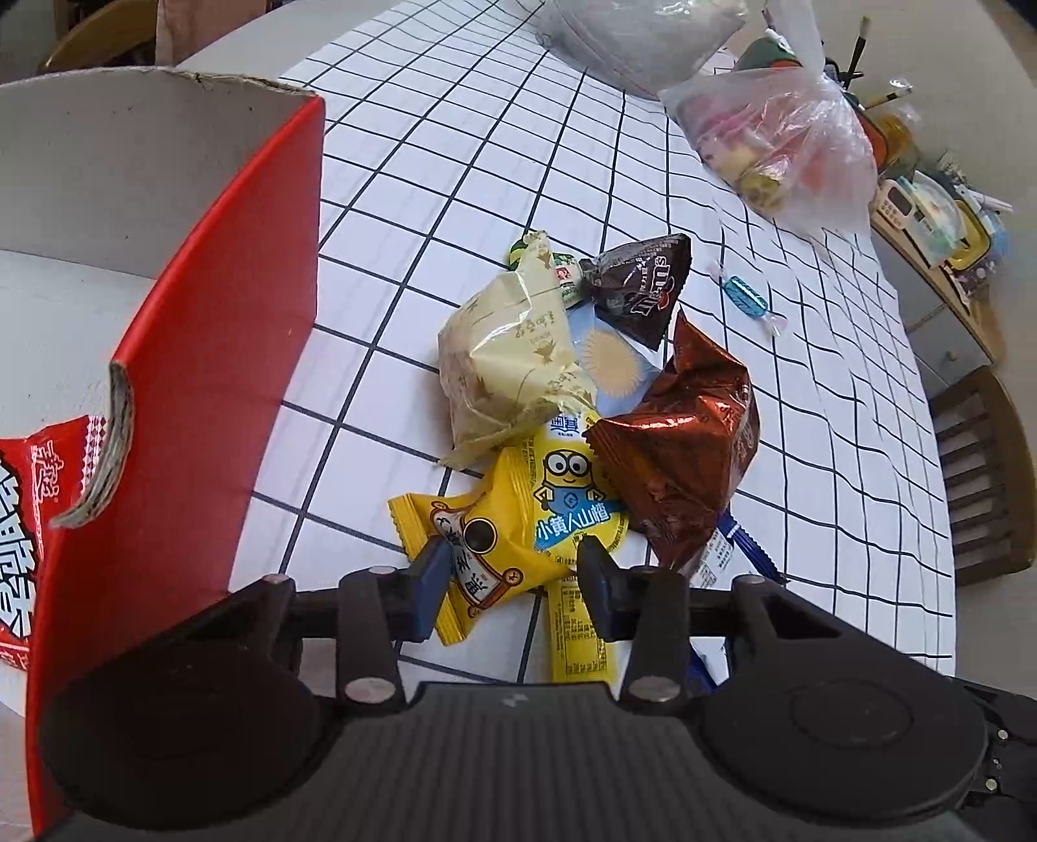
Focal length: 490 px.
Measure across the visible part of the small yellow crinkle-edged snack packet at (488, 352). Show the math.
Physical size: about 4.8 cm
Endpoints: (439, 368), (568, 328)
Apparent size = sqrt((568 - 439)^2 + (368 - 328)^2) = 135 px
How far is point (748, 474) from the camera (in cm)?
24.6
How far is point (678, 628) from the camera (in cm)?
7.7
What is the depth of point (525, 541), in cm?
17.7
